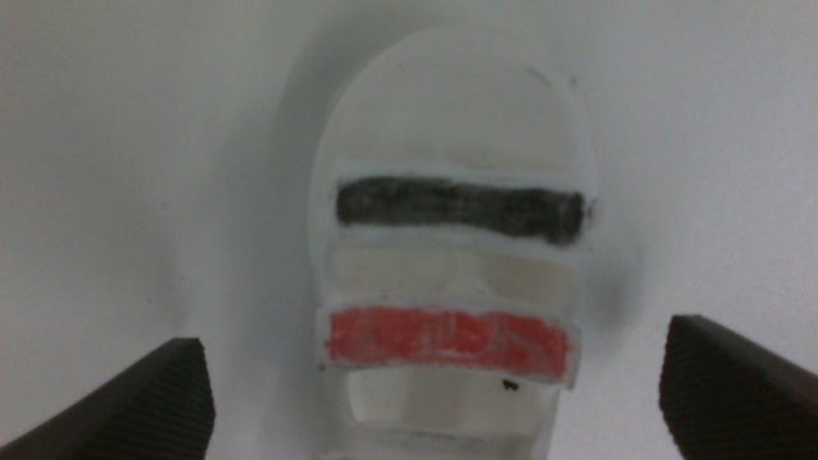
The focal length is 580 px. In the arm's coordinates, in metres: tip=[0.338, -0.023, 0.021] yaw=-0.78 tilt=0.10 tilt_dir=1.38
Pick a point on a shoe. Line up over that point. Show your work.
Shoe: pixel (450, 256)
Spot straight below the gripper: (433, 371)
Error right in the picture ≈ 0.004 m
Error up in the picture ≈ 0.030 m
Picture right, in the arm's axes = (cos(yaw), sin(yaw)) = (cos(-0.78), sin(-0.78)) = (0.711, -0.703)
Picture up, in the arm's axes = (-sin(yaw), cos(yaw)) = (0.703, 0.711)
Move = error right × picture right + error up × picture up = 0.004 × (0.711, -0.703) + 0.030 × (0.703, 0.711) = (0.024, 0.019) m
Target = tip + move = (0.338, -0.023) + (0.024, 0.019) = (0.362, -0.004) m
Length of the move = √(0.024² + 0.019²) = 0.031 m
Lined up before the move (within 0.02 m)? 0.031 ≥ 0.02, so no
